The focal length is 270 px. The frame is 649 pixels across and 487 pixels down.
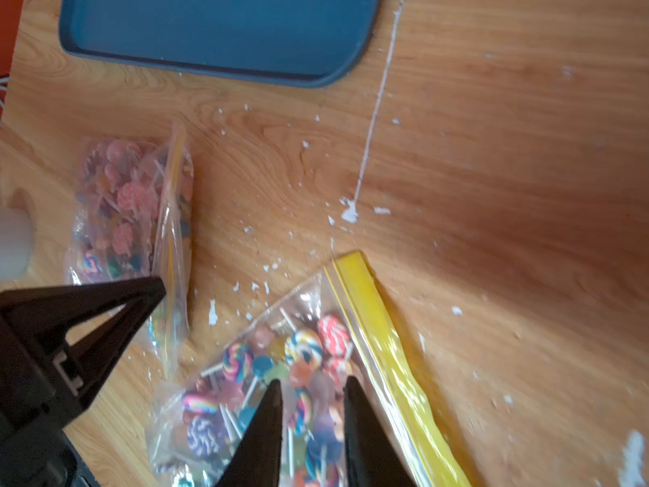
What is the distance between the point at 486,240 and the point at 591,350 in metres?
0.065

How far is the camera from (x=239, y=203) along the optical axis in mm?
218

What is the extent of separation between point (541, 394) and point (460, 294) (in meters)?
0.057

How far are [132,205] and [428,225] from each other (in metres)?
0.240

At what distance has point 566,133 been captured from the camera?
140mm

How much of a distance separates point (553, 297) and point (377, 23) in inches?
7.11

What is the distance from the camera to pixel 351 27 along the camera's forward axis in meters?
0.180

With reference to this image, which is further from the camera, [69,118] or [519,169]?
[69,118]

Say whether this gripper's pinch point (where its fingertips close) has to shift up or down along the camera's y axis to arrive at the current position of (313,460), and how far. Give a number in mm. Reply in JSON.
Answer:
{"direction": "down", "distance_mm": 73}

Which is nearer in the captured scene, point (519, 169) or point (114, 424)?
point (519, 169)

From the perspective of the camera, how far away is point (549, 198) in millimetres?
143

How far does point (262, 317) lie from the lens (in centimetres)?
20.7

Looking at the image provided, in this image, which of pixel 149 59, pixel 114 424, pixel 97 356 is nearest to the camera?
pixel 97 356

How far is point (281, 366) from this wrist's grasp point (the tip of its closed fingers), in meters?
0.098

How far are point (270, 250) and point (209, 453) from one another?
0.139 meters

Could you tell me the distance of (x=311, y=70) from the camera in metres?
0.191

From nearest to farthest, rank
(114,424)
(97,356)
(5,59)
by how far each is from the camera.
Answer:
(97,356) → (114,424) → (5,59)

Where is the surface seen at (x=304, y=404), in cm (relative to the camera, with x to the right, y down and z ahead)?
(-1.3, 9.2, 17.0)

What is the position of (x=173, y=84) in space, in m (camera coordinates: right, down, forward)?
(-0.143, -0.140, 0.249)

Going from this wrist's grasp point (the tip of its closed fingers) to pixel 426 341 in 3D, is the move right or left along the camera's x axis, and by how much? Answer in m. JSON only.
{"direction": "right", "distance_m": 0.063}

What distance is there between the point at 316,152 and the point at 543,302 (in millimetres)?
154

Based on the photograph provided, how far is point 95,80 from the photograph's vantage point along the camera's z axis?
0.977 feet

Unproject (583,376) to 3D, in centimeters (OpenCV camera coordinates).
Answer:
(12.5, 6.0, 13.8)

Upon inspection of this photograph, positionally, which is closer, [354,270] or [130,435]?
[354,270]

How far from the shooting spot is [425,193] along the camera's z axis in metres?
0.164

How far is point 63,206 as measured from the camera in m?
0.321

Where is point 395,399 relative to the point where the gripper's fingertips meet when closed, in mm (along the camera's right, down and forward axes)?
(44, 35, 64)
